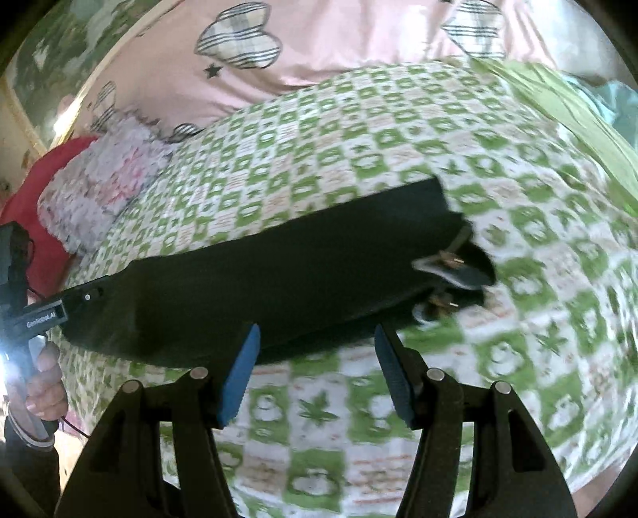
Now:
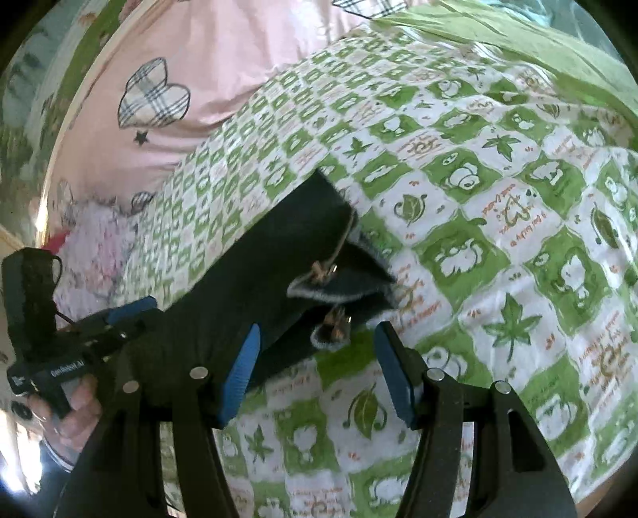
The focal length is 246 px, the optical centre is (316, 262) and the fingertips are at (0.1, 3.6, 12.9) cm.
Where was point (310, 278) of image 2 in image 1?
[439, 261]
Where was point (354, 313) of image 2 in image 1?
[458, 300]
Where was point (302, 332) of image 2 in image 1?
[402, 306]
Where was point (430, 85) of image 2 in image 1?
[518, 144]
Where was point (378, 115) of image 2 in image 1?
[472, 149]
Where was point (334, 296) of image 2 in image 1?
[456, 281]
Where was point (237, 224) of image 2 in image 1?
[312, 189]
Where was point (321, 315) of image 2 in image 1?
[426, 296]
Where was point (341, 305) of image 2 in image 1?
[447, 291]
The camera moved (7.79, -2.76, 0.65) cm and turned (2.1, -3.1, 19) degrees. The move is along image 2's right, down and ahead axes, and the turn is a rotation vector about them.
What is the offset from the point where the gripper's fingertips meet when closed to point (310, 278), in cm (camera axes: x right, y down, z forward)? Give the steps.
Match in image 1: (439, 261)
Lens distortion: too large to triangulate
Estimated depth ≈ 11.9 cm
Right of the camera = (x - centre x) · depth / focal length = (310 - 316) · 11.9 / 246 = -0.3 cm
Down from the camera = (y - centre y) · depth / focal length = (278 - 262) · 11.9 / 246 = 0.8 cm
From the fingertips = (right, down, depth) - fingertips = (-0.3, 0.8, 11.9) - (0.1, 3.6, 12.9) = (-0.4, -2.8, -1.0) cm
Between the fingers? no
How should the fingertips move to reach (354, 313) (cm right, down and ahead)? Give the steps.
Match in image 1: (458, 300)
Lens distortion: too large to triangulate
Estimated depth ≈ 12.2 cm
Right of the camera = (x - centre x) · depth / focal length = (354 - 316) · 12.2 / 246 = 1.9 cm
Down from the camera = (y - centre y) · depth / focal length = (313 - 262) · 12.2 / 246 = 2.5 cm
From the fingertips = (right, down, depth) - fingertips = (1.9, 2.5, 12.2) - (0.1, 3.6, 12.9) = (1.8, -1.1, -0.7) cm
Between the fingers? maybe
